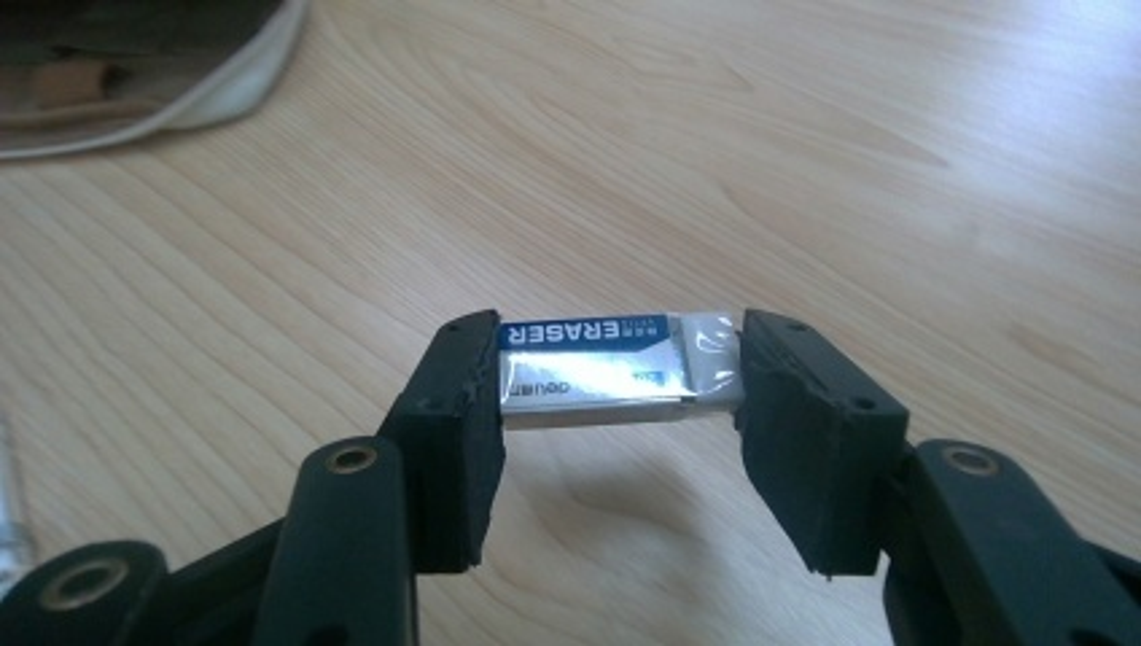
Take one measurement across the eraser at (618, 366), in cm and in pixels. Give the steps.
Physical size ≈ 1.7 cm
Edges: (616, 318), (622, 423)
Size in pixels = √((622 − 616)² + (423 − 318)²) = 105 px
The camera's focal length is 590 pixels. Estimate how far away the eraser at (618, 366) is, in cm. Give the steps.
Depth = focal length × physical size / size in pixels = 590 × 1.7 / 105 = 9.6 cm
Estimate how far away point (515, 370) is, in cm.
8.9
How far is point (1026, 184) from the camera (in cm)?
18.6
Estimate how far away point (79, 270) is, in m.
0.189
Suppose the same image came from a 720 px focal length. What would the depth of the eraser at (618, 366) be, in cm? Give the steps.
Depth = focal length × physical size / size in pixels = 720 × 1.7 / 105 = 11.7 cm
